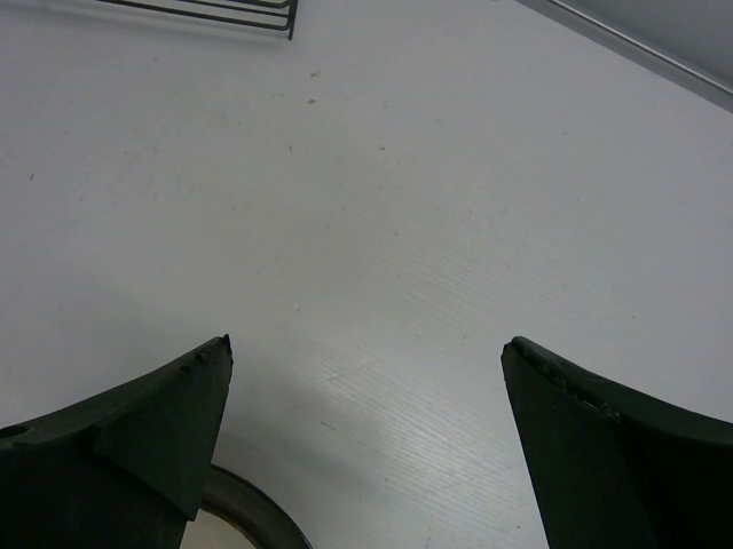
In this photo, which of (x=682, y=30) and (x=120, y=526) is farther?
(x=682, y=30)

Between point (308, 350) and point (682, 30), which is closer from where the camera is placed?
point (308, 350)

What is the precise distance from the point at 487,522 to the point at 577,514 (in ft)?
0.738

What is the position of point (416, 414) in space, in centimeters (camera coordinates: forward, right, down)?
(30.2, 3.4, 9.1)

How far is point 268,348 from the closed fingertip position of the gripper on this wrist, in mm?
166

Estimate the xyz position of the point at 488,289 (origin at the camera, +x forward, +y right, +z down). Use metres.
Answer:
(0.334, 0.092, 0.008)

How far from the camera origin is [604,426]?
0.084m

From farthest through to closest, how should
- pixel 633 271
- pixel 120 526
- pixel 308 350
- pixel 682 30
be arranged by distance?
1. pixel 682 30
2. pixel 633 271
3. pixel 308 350
4. pixel 120 526

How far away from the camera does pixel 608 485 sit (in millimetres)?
83

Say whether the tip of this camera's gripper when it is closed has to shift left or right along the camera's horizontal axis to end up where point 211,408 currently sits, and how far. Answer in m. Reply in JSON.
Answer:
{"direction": "left", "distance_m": 0.042}

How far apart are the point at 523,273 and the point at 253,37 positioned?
29.1 centimetres

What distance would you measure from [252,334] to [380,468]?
0.400 feet

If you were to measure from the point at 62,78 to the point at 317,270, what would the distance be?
24.2 centimetres

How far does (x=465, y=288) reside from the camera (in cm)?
33.2

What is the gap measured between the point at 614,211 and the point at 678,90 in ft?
0.526

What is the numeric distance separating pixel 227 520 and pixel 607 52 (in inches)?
19.57

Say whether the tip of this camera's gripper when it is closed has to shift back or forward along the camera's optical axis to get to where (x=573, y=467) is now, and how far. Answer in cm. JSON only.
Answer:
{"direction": "back", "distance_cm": 5.1}

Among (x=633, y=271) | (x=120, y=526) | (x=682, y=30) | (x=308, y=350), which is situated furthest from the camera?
(x=682, y=30)

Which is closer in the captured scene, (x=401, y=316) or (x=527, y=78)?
(x=401, y=316)

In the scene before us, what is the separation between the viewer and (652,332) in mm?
342

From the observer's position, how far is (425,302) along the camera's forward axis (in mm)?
325

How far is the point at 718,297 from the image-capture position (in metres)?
0.359

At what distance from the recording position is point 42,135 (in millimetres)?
320

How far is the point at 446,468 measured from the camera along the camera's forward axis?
29.6 centimetres

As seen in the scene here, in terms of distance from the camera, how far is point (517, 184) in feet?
1.187

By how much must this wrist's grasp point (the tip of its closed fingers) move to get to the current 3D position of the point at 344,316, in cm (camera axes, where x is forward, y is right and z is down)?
(16.5, -1.3, 0.2)

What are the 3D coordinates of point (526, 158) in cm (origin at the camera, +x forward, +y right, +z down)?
(37.0, 13.4, -10.1)
